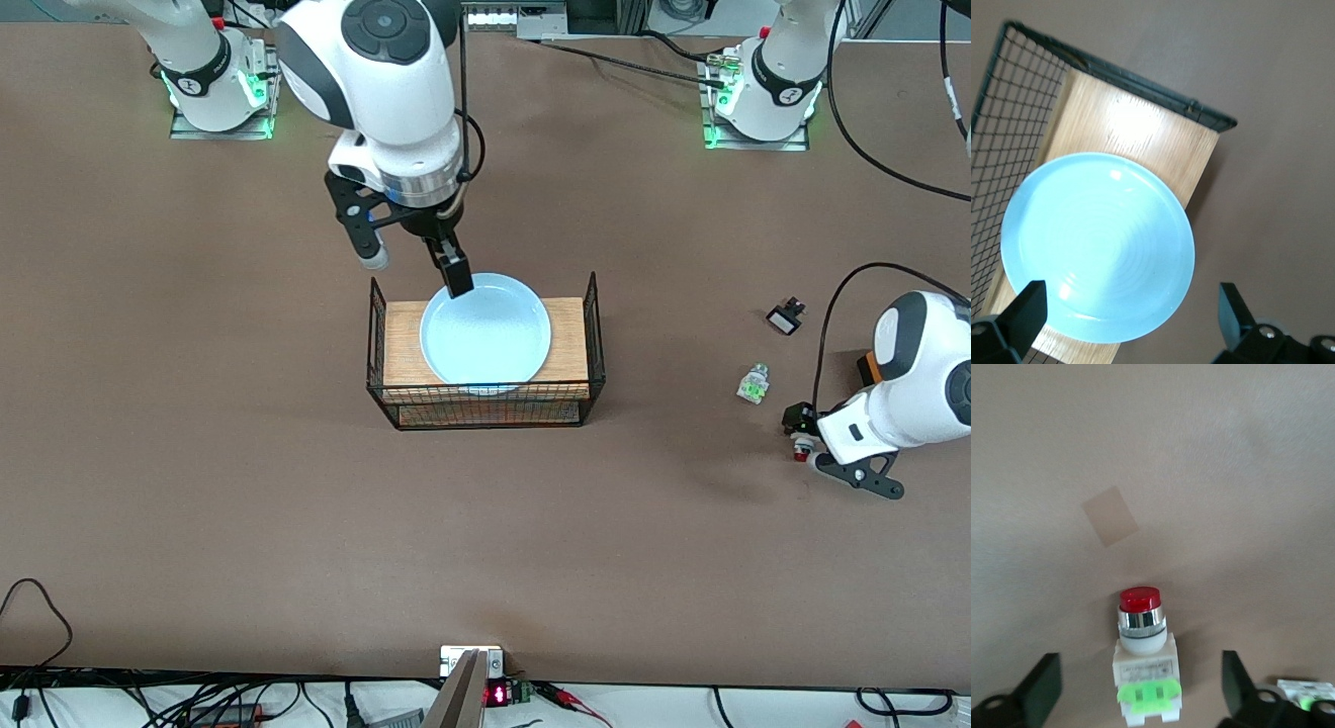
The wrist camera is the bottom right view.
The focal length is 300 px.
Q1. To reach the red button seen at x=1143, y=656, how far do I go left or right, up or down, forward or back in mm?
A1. 0 mm right, 3 mm up and 1 mm back in the hand's frame.

